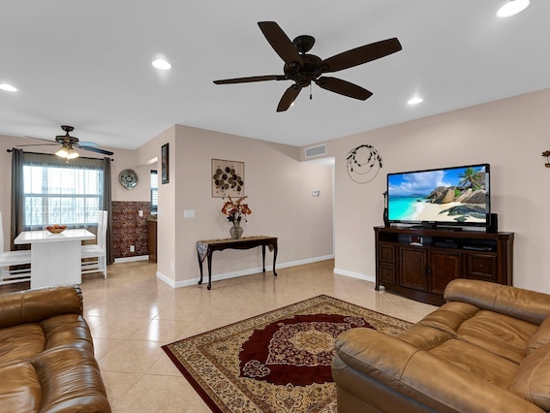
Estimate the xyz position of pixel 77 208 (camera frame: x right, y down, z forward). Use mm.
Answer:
(-3987, 50, 5667)

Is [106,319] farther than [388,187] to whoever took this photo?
No

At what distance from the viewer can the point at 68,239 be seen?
419 centimetres

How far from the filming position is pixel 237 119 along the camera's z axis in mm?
4177

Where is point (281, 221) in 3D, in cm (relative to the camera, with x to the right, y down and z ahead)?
(12, 30, 568)

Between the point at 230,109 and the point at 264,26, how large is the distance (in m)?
2.25

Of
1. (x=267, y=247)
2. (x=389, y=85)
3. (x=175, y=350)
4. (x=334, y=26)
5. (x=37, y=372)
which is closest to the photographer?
(x=37, y=372)

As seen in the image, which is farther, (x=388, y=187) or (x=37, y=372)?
(x=388, y=187)

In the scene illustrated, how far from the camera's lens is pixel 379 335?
1321 millimetres

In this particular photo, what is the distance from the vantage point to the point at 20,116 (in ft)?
12.9

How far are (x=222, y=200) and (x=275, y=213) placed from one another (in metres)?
1.19

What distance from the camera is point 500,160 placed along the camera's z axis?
3.51 m

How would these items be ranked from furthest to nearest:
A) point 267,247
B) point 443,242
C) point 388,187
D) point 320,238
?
point 320,238
point 267,247
point 388,187
point 443,242

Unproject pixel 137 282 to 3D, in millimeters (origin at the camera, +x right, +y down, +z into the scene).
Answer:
(-2273, 1252, 4632)

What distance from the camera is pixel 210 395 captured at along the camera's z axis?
1902mm

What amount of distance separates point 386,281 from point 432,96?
2472 millimetres

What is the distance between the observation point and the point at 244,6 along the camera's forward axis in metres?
1.83

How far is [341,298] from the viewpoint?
387cm

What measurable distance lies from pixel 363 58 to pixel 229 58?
3.91 ft

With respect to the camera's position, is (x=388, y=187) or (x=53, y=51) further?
(x=388, y=187)

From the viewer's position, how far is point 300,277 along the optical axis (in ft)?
16.2

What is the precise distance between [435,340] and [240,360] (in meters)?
1.46

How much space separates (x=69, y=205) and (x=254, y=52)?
5.21 metres
